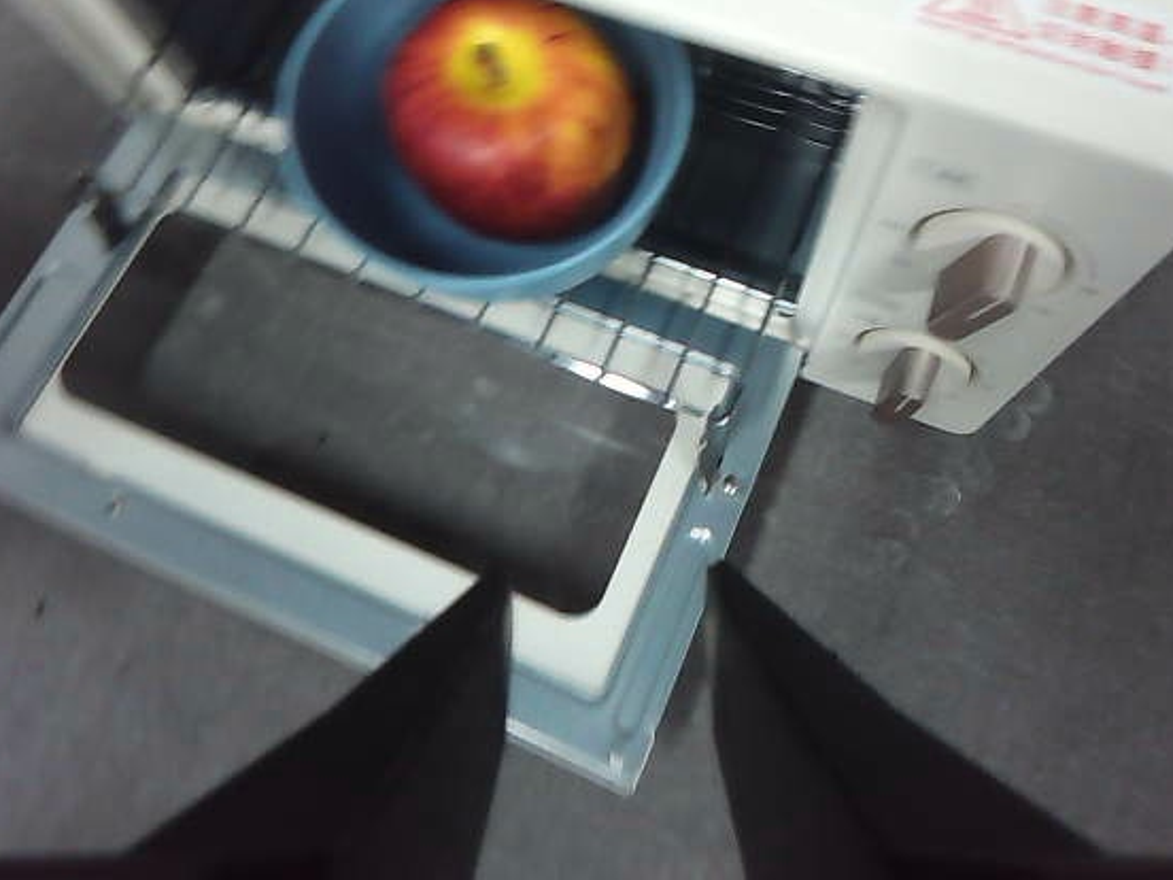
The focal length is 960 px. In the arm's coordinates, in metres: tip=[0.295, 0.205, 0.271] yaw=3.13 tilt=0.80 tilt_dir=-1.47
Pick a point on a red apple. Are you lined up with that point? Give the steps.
Red apple: pixel (508, 109)
Where the gripper would land if it went straight down: (680, 728)
Gap right in the picture ~ -0.040 m
Gap up in the picture ~ 0.156 m
Picture right, in the arm's axes = (cos(yaw), sin(yaw)) = (cos(3.13), sin(3.13)) = (-1.000, 0.012)
Picture up, in the arm's axes = (-sin(yaw), cos(yaw)) = (-0.012, -1.000)
Move = gap right * picture right + gap up * picture up = -0.040 * (-1.000, 0.012) + 0.156 * (-0.012, -1.000) = (0.038, -0.156) m
New position = tip + move = (0.295, 0.205) + (0.038, -0.156) = (0.333, 0.049) m
Distance to move = sqrt(0.038**2 + (-0.156)**2) = 0.161 m
Lined up (within 0.02 m)? 0.161 >= 0.02, so no
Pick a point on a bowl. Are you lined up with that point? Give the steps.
Bowl: pixel (632, 198)
Where the gripper would land if it went straight down: (680, 728)
Gap right in the picture ~ -0.007 m
Gap up in the picture ~ 0.143 m
Picture right, in the arm's axes = (cos(yaw), sin(yaw)) = (cos(3.13), sin(3.13)) = (-1.000, 0.012)
Picture up, in the arm's axes = (-sin(yaw), cos(yaw)) = (-0.012, -1.000)
Move = gap right * picture right + gap up * picture up = -0.007 * (-1.000, 0.012) + 0.143 * (-0.012, -1.000) = (0.005, -0.143) m
New position = tip + move = (0.295, 0.205) + (0.005, -0.143) = (0.300, 0.062) m
Distance to move = sqrt(0.005**2 + (-0.143)**2) = 0.143 m
Lined up (within 0.02 m)? 0.143 >= 0.02, so no
